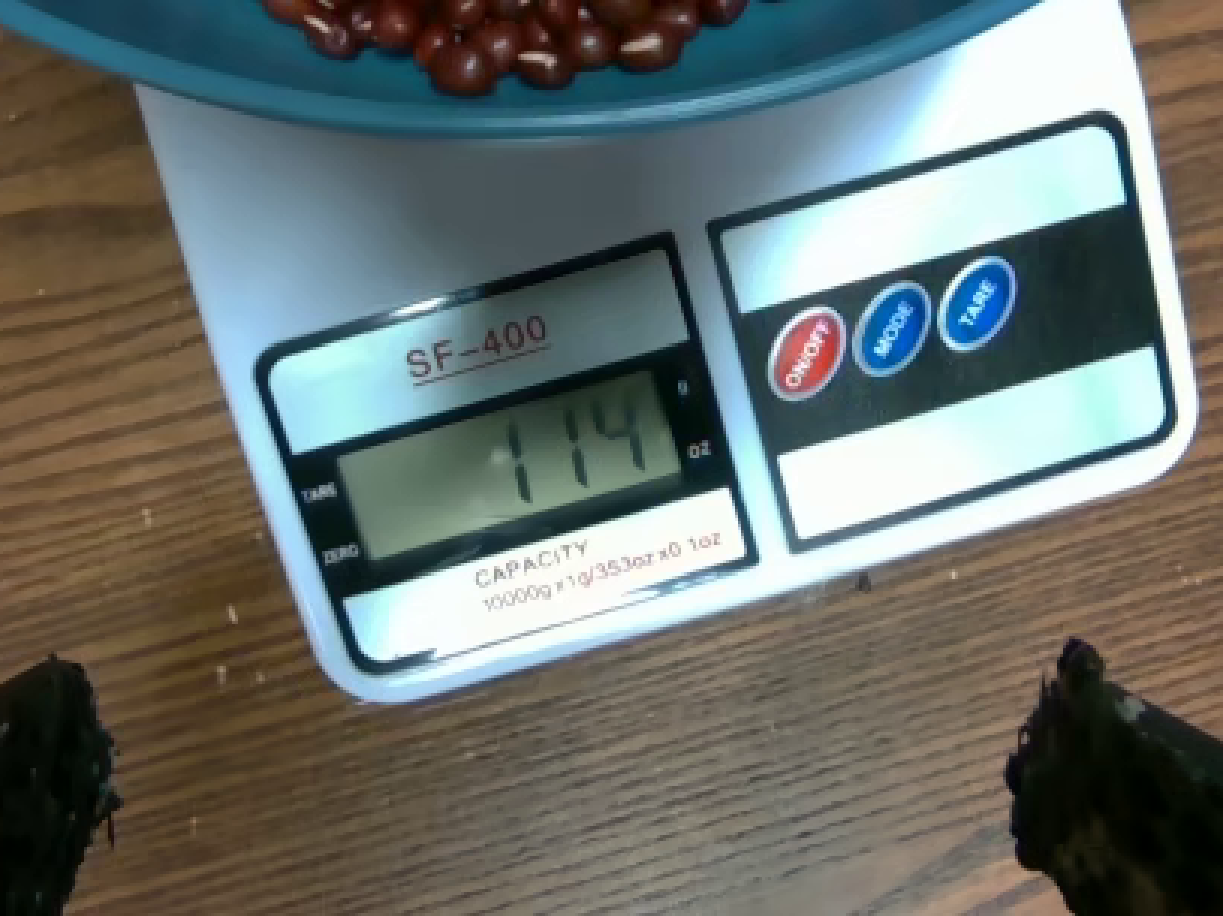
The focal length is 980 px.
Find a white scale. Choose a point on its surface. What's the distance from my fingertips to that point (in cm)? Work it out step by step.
Where the fingertips would meet: pixel (576, 722), depth: about 9.5 cm
White scale: pixel (658, 372), depth: about 15.6 cm
Ahead = object depth - fingertip depth = 15.6 - 9.5 = 6.1 cm
Right of the fingertips: about 1.2 cm
Down from the fingertips: about -3.4 cm
Distance = sqrt(ahead^2 + right^2 + down^2) = sqrt(6.1^2 + 1.2^2 + (-3.4)^2) = 7.1 cm
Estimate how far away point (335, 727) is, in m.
0.174
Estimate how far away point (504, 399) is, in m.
0.155
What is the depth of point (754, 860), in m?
0.178
